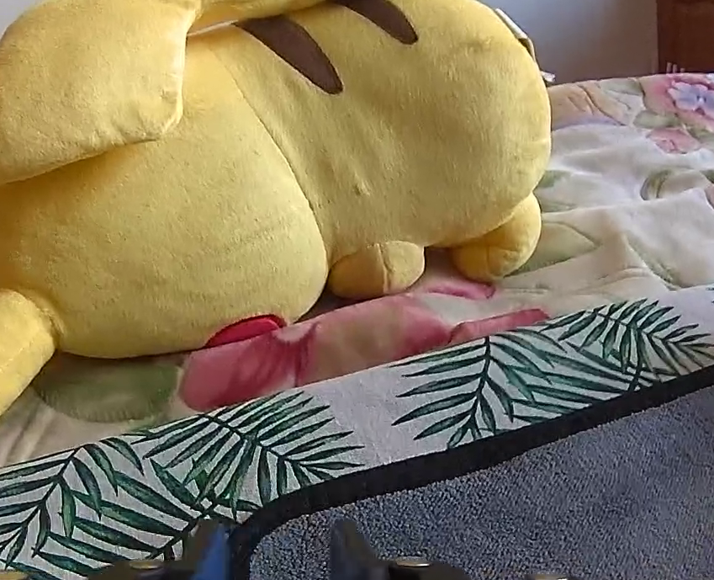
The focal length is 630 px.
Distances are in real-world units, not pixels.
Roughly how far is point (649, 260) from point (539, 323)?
0.480ft

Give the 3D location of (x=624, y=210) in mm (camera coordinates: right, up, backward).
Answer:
(209, 67, -459)

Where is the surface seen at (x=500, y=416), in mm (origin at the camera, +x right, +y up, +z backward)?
(59, -50, -249)

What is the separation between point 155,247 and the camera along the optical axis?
0.976 ft

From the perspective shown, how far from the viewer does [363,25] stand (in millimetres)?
348

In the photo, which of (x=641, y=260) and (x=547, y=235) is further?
(x=547, y=235)

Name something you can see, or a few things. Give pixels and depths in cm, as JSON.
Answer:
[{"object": "leaf-print cloth", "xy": [141, 480], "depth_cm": 22.7}]

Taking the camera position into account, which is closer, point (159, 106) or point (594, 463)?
point (594, 463)

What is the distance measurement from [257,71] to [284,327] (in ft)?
0.479

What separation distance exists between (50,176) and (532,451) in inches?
9.67

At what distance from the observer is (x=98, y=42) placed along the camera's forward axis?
0.893 ft

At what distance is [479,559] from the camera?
0.178 metres

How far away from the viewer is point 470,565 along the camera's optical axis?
0.577 ft

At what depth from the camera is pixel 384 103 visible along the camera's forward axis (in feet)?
1.136

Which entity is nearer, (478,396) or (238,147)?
(478,396)

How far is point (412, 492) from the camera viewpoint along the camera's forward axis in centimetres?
20.5

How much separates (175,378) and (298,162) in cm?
13.3

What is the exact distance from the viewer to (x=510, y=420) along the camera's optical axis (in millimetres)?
246
